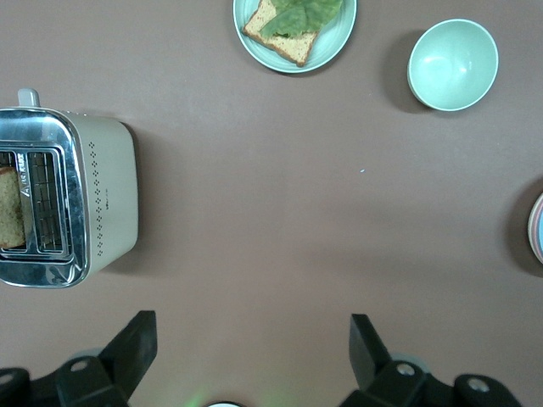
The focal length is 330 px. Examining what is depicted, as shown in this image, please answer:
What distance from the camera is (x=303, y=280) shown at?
628 millimetres

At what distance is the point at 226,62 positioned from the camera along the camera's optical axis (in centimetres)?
56.7

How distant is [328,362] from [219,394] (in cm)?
23.8

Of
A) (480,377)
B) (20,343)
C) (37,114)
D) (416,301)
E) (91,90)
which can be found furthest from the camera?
(20,343)

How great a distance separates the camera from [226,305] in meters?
0.644

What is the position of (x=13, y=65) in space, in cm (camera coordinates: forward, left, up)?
(58.2, 46.3, 25.2)

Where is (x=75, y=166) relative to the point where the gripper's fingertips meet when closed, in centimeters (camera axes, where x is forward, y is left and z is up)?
(26.8, 25.2, 11.6)

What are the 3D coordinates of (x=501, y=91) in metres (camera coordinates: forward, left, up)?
(0.555, -0.387, 0.197)

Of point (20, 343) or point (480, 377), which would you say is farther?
point (20, 343)

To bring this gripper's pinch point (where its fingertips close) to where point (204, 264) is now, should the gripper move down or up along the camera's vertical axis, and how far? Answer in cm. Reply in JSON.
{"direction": "down", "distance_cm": 4.9}

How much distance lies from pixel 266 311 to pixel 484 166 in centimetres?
48.0

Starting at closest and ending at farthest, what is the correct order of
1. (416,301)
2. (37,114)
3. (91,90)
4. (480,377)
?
1. (480,377)
2. (37,114)
3. (91,90)
4. (416,301)

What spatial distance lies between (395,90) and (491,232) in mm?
313

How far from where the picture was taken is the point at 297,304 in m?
0.637

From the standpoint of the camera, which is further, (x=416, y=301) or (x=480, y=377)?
(x=416, y=301)

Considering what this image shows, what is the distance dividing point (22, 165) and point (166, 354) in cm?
44.2

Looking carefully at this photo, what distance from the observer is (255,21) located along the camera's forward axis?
53.0 cm

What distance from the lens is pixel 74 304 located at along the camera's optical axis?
2.155 feet

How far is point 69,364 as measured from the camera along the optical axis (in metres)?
0.104

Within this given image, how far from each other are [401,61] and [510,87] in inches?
7.48

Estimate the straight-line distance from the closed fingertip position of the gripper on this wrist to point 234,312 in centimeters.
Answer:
50.7

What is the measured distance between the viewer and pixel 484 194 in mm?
585

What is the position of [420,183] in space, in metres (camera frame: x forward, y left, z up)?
(0.588, -0.262, 0.042)

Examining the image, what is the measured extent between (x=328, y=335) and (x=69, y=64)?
0.693m

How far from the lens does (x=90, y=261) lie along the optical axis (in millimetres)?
468

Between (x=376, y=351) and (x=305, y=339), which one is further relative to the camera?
(x=305, y=339)

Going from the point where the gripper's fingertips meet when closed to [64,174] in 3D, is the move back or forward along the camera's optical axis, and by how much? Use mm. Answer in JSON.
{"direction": "forward", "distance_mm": 270}
